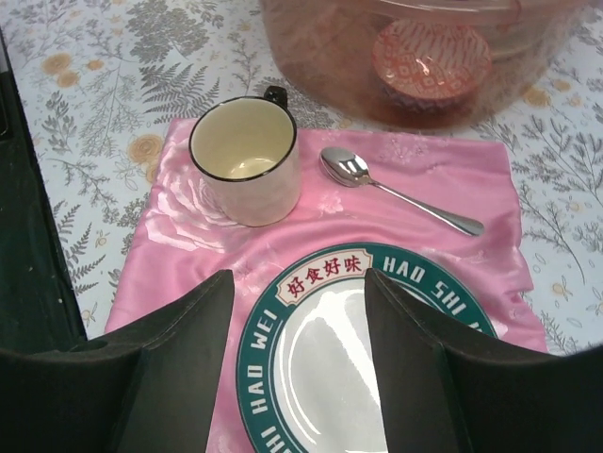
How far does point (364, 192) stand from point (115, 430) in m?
0.326

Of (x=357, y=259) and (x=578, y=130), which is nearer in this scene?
(x=357, y=259)

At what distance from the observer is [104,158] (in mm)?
411

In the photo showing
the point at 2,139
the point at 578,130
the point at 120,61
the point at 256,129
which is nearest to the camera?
the point at 256,129

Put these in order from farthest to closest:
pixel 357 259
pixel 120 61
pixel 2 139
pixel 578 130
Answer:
1. pixel 120 61
2. pixel 2 139
3. pixel 578 130
4. pixel 357 259

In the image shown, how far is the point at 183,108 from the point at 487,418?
452 millimetres

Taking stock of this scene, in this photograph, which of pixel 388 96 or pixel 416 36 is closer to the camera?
pixel 416 36

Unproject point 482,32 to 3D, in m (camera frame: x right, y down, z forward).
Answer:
(0.135, -0.148, 0.274)

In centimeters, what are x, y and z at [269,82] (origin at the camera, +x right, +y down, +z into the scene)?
(-3.9, -17.9, 44.8)

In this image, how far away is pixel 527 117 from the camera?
1.315 feet

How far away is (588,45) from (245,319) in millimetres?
513

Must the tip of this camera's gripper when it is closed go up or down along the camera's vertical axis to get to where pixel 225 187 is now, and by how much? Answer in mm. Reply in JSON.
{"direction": "up", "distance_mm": 53}

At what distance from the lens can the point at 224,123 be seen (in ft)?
1.080

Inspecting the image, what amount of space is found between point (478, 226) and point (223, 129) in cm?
24.9

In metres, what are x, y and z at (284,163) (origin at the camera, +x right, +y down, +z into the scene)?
(-0.014, -0.052, 0.286)

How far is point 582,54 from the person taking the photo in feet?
1.440

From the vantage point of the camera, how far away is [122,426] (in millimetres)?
62

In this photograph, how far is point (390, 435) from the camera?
10.6 centimetres

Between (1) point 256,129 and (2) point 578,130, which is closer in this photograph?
(1) point 256,129

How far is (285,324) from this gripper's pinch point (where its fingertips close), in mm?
166

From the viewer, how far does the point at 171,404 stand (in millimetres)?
79

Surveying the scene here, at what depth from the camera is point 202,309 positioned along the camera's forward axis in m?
0.102

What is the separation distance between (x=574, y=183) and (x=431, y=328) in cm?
37.0

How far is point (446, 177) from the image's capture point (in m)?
0.362

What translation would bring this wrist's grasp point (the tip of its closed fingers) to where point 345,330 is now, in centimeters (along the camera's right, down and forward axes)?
(3.7, 6.3, 15.3)

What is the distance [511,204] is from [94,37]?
1.862 feet

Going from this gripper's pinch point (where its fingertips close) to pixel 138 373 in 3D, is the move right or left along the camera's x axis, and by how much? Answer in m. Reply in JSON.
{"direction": "left", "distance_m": 0.027}
